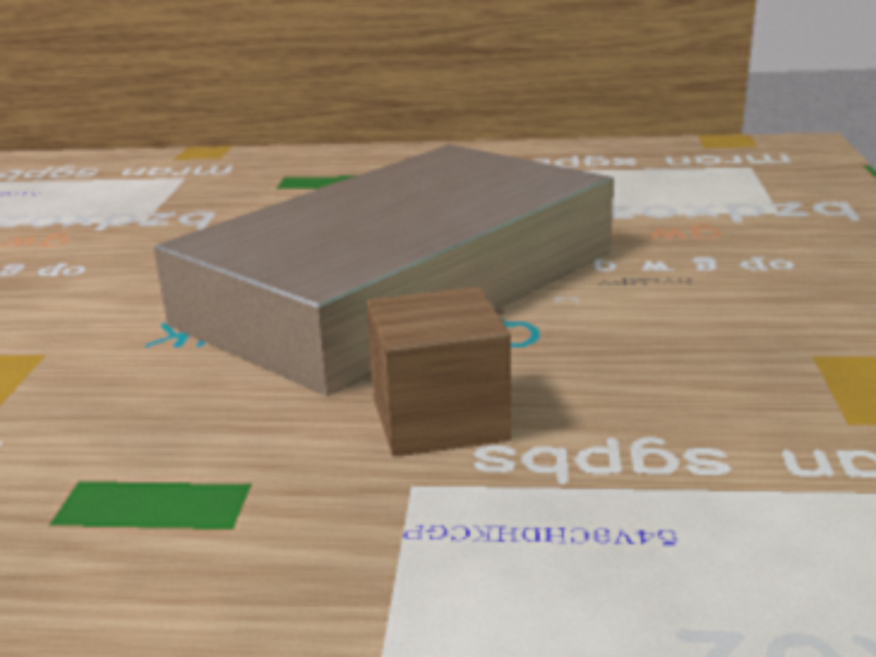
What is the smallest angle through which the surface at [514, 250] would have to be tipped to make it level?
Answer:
90°
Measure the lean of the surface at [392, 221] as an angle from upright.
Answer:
90°
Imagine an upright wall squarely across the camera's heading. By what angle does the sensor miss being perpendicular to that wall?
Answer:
65°
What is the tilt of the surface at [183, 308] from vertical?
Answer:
0°
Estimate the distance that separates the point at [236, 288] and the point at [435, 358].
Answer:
3.4 in
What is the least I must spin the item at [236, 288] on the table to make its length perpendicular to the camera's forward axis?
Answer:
48°
